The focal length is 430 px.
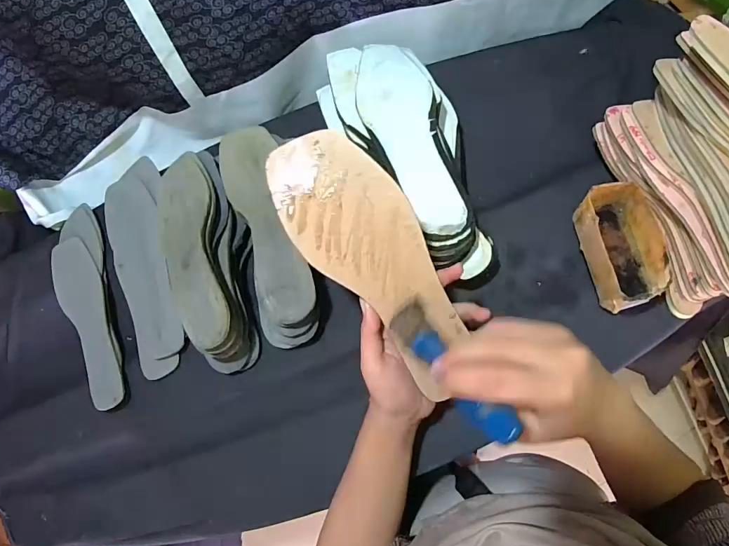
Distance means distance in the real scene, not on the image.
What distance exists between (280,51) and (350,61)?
0.701ft

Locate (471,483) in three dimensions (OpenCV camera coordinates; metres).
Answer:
(0.107, 0.233, 0.424)

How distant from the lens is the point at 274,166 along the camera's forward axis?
32.1cm

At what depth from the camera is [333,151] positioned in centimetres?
32.1

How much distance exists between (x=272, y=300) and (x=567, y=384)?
294mm

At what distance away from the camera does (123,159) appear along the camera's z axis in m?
0.686

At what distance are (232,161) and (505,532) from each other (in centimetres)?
45.8

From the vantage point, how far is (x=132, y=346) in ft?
1.600

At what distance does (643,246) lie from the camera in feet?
1.288

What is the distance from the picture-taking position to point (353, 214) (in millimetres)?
323

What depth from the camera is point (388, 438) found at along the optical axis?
1.124ft

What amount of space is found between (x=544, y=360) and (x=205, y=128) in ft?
2.234

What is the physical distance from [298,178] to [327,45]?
45.7 cm

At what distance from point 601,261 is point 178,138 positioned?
697mm

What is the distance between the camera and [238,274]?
0.473 meters

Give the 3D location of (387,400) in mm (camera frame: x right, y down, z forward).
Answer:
(15, 102, 335)

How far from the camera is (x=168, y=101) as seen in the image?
59.8 centimetres

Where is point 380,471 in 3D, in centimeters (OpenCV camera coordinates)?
(0.7, 17.1, 34.6)
